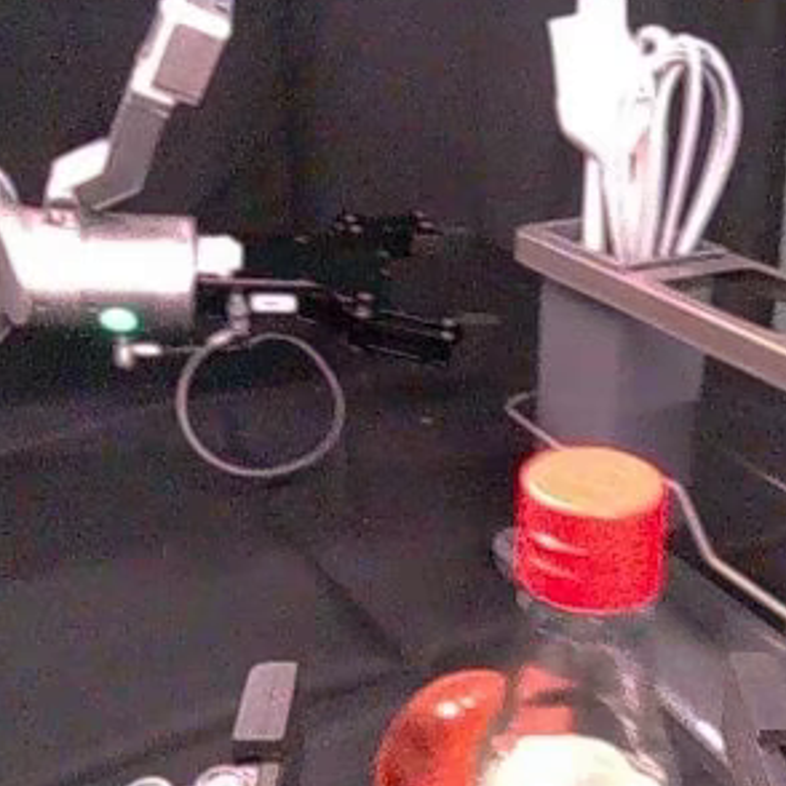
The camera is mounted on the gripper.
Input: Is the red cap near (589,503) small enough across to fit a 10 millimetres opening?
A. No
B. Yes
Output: A
